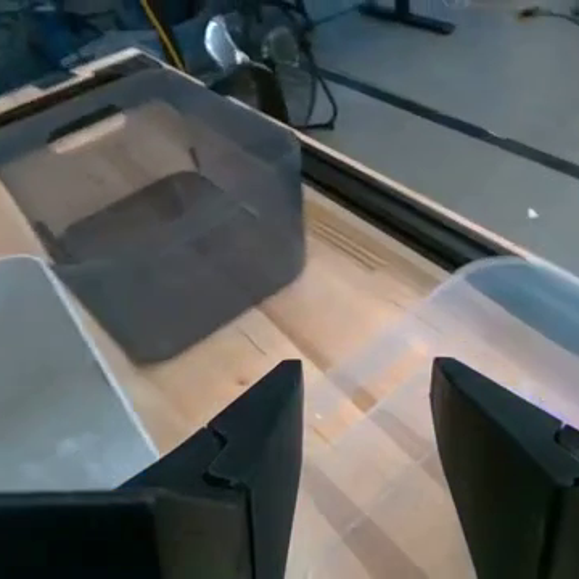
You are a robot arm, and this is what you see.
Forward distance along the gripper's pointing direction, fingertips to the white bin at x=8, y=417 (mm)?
125mm

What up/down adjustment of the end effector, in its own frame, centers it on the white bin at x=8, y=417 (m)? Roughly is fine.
0.10m down

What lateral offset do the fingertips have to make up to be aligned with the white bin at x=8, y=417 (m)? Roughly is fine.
0.17m left

